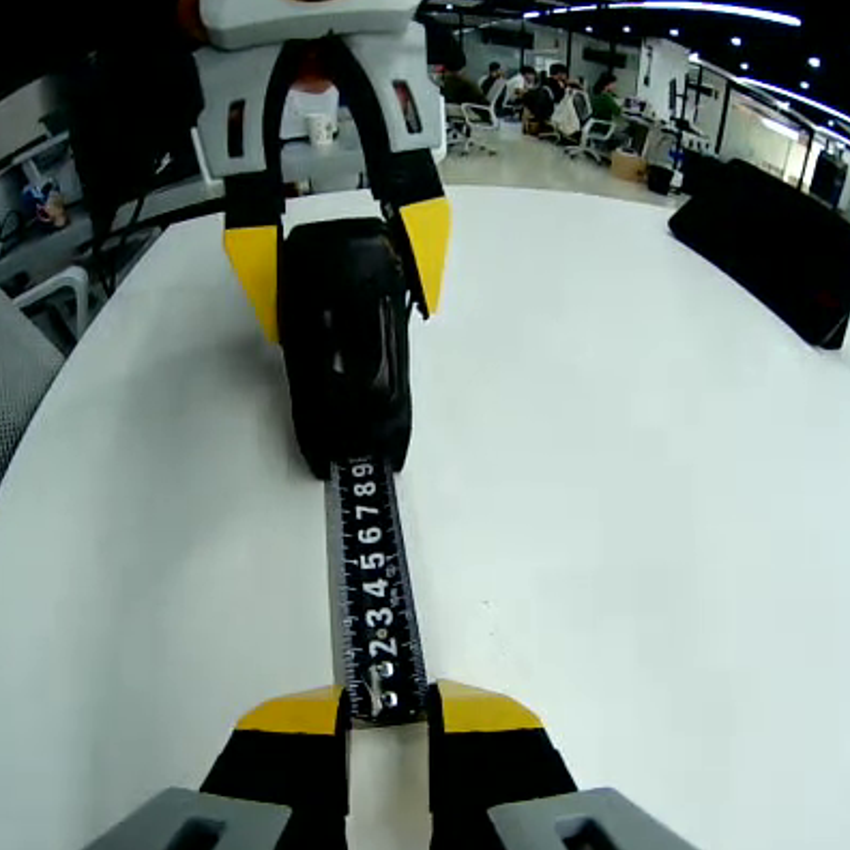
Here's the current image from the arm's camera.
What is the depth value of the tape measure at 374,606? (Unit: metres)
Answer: 0.134 metres
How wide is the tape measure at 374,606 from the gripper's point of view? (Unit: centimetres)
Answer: 2.3 centimetres
